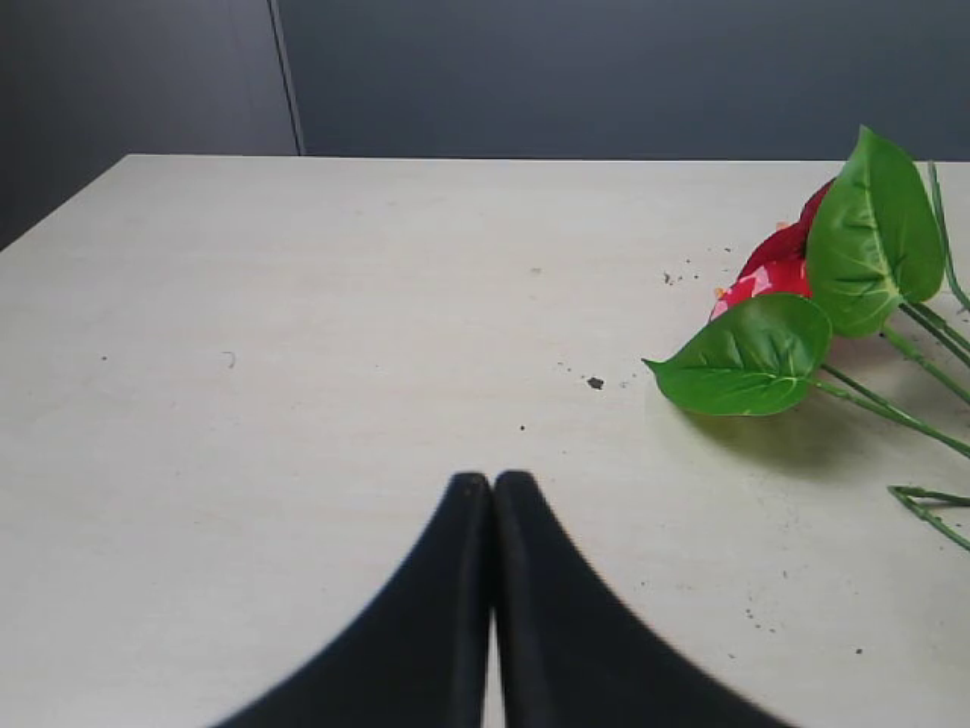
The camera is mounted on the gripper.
> To bring the flower seen at x=773, y=269 and the gripper together by moving only the flower seen at x=773, y=269, which way should it go in the camera view: left or right?
Left
> Does dragging the flower seen at x=773, y=269 rightward take it away from the middle of the image?
Yes
